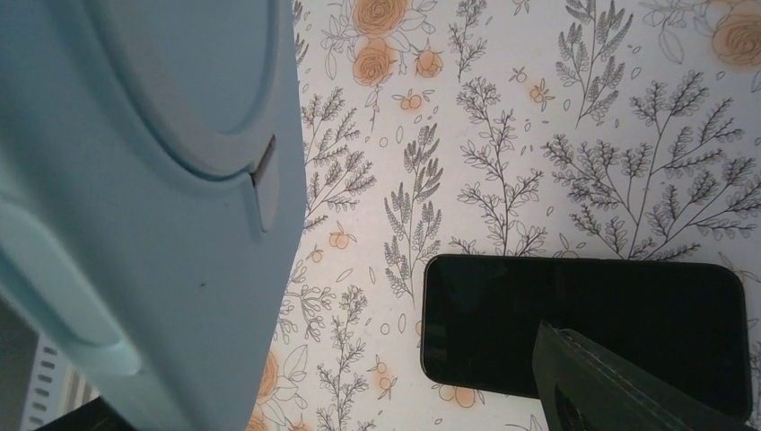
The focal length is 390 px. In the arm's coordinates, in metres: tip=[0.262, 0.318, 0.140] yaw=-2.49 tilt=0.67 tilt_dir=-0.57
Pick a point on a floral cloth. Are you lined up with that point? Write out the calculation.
Floral cloth: pixel (532, 127)
Going straight down, the gripper lands at: (452, 318)
Error right in the image ≈ 0.048 m
Error up in the image ≈ 0.106 m
Image right, in the arm's axes = (cos(yaw), sin(yaw)) = (cos(-2.49), sin(-2.49)) = (-0.795, -0.606)
Image up, in the arm's axes = (-sin(yaw), cos(yaw)) = (0.606, -0.795)
Move = error right × image right + error up × image up = 0.048 × (-0.795, -0.606) + 0.106 × (0.606, -0.795) = (0.026, -0.113) m
Target = tip + move = (0.262, 0.318) + (0.026, -0.113) = (0.288, 0.205) m
Distance to move = √(0.026² + (-0.113)²) = 0.116 m
Lined up (within 0.02 m)? 0.116 ≥ 0.02, so no
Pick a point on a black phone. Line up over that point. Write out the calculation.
Black phone: pixel (659, 310)
Going straight down, the gripper lands at: (452, 318)
Error right in the image ≈ 0.098 m
Error up in the image ≈ 0.005 m
Image right, in the arm's axes = (cos(yaw), sin(yaw)) = (cos(-2.49), sin(-2.49)) = (-0.795, -0.606)
Image up, in the arm's axes = (-sin(yaw), cos(yaw)) = (0.606, -0.795)
Move = error right × image right + error up × image up = 0.098 × (-0.795, -0.606) + 0.005 × (0.606, -0.795) = (-0.075, -0.063) m
Target = tip + move = (0.262, 0.318) + (-0.075, -0.063) = (0.187, 0.255) m
Distance to move = √((-0.075)² + (-0.063)²) = 0.098 m
Lined up before the move (within 0.02 m)? 0.098 ≥ 0.02, so no
